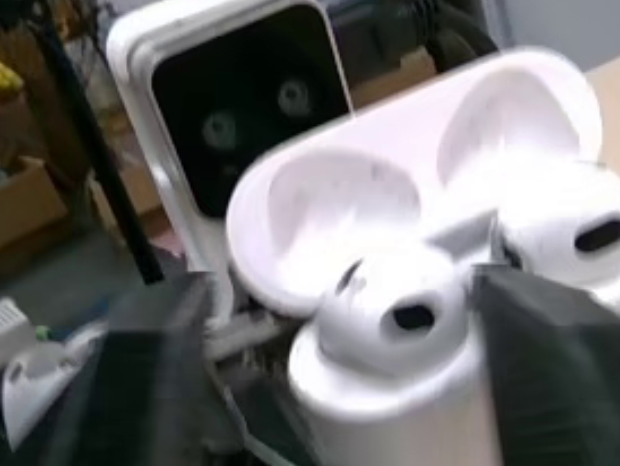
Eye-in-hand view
Determine whether point (406, 200) is positioned at a distance of less than 9.7 cm from the camera.
=> no
Camera distance of point (548, 227)? Tell me briefly.
=> Approximately 12.9 cm.
what depth is point (7, 10) at
Tell me briefly.
=> Roughly 115.2 cm from the viewpoint.
How much distance separates the camera from point (480, 154)? Answer in a sentence.
=> It's about 16.6 cm away.
Report the depth value at point (200, 66). Answer in a sentence.
=> It's 18.8 cm away.
distance camera point (326, 21)
Tell me briefly.
=> 19.3 cm or so.
